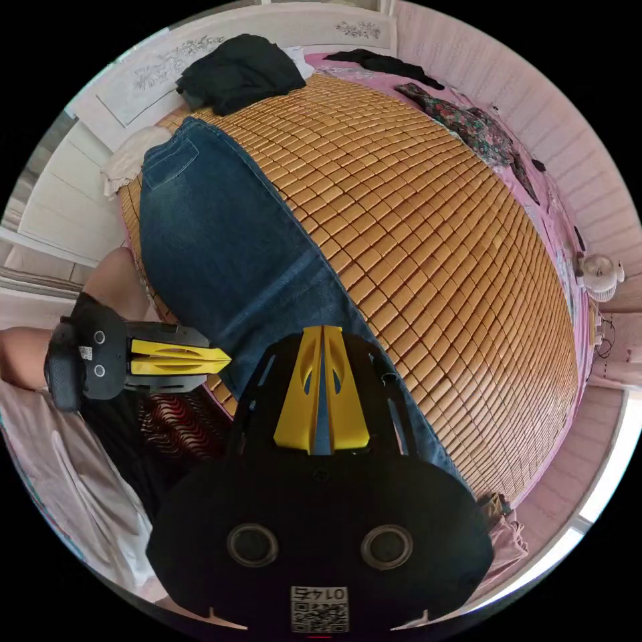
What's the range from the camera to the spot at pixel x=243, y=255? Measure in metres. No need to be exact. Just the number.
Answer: 0.23
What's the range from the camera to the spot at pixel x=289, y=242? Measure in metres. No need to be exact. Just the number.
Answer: 0.23
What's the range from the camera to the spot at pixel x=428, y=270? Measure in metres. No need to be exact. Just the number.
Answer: 0.25
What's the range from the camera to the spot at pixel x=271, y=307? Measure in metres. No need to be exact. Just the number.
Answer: 0.23
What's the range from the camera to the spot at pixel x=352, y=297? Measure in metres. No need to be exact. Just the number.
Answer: 0.24
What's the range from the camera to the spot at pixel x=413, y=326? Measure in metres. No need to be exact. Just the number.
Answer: 0.24
